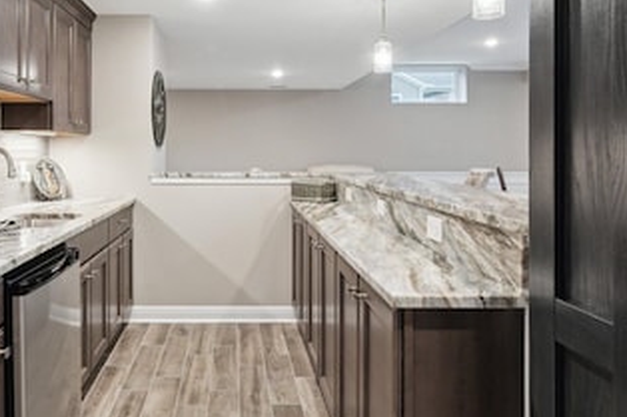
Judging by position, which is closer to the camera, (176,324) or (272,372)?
(272,372)

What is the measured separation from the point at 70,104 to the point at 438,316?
2.86m

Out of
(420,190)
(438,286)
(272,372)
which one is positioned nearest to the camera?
(438,286)

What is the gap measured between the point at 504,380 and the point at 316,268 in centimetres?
168

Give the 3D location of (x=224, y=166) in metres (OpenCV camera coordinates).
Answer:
(-1.52, -0.71, 8.94)

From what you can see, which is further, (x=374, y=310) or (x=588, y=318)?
(x=374, y=310)

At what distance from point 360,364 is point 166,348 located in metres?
2.05

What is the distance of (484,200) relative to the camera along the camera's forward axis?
7.02 feet

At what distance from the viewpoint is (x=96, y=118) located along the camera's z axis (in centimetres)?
390

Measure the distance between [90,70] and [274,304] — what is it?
2.29m

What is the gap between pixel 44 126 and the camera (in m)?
3.10

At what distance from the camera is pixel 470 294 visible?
5.11ft

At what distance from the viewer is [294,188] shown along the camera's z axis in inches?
168

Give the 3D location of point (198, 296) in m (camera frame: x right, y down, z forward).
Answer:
(-0.91, 0.67, 4.23)

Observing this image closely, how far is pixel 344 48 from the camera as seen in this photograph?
18.6 ft

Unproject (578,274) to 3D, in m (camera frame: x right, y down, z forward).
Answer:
(0.47, 0.11, 1.13)

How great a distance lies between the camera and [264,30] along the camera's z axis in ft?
15.3

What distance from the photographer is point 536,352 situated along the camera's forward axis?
1.29m

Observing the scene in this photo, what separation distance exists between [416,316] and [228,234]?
2862 mm

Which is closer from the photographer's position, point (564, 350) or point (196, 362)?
point (564, 350)

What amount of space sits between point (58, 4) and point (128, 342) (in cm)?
229

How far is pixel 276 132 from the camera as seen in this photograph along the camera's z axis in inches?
355

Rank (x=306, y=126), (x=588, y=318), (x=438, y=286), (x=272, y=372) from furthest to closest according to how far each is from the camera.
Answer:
(x=306, y=126), (x=272, y=372), (x=438, y=286), (x=588, y=318)
